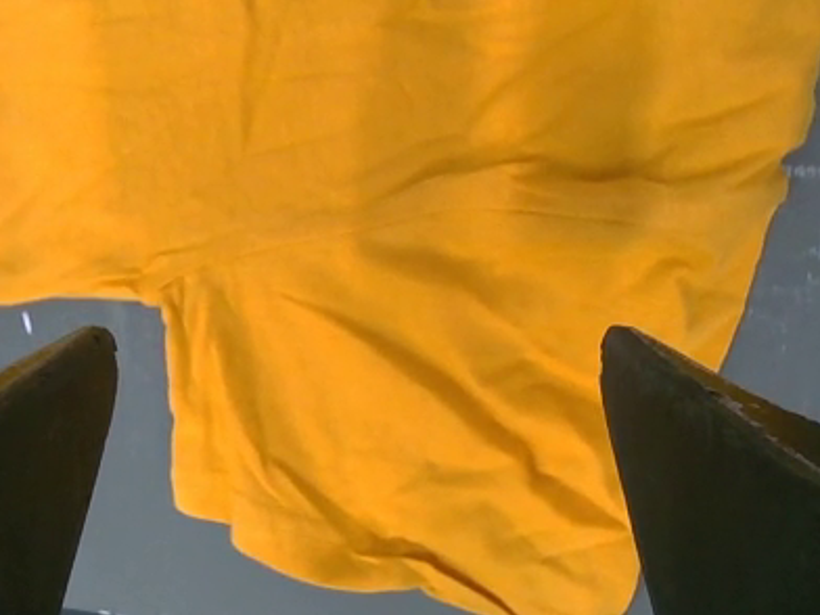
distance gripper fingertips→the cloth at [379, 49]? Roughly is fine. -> 12 centimetres
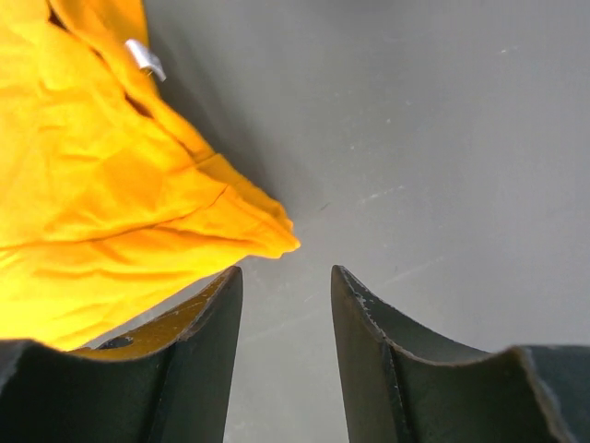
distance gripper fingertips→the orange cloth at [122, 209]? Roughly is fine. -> 11 centimetres
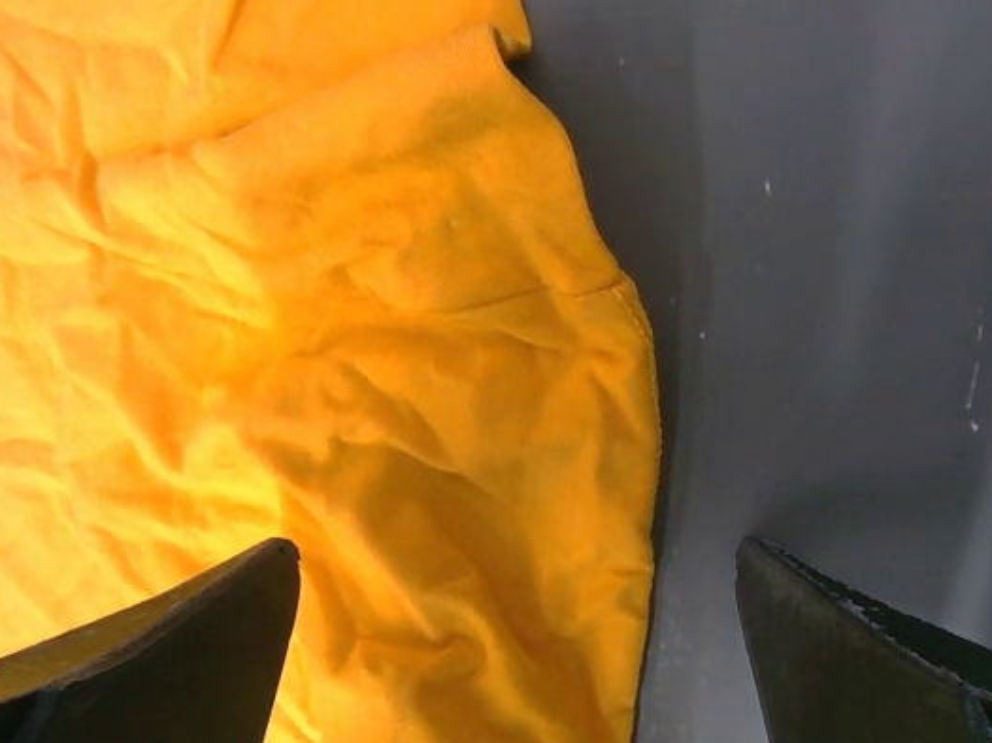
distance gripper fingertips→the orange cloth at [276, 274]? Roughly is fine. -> 8 centimetres
